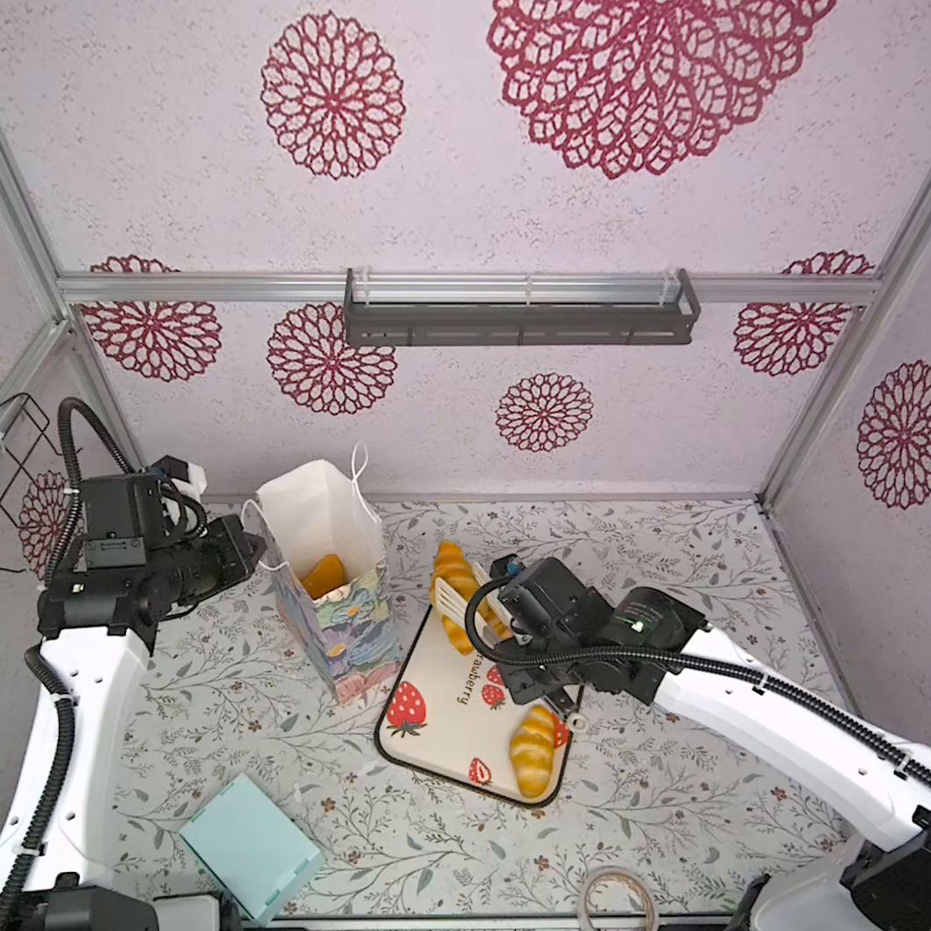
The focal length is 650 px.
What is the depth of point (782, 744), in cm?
46.0
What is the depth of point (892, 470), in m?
0.97
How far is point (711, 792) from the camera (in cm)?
89.4
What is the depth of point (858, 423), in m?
1.04
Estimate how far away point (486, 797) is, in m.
0.88
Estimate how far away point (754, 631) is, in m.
1.06
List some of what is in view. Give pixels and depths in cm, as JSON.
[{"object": "floral paper bag", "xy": [320, 531], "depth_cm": 102.1}, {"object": "striped croissant bread", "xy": [532, 744], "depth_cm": 89.0}, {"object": "bread inside bag", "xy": [327, 572], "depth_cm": 104.2}]
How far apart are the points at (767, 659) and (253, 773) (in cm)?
79.3
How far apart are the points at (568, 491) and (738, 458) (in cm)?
32.2
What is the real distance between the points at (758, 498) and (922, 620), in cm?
41.8
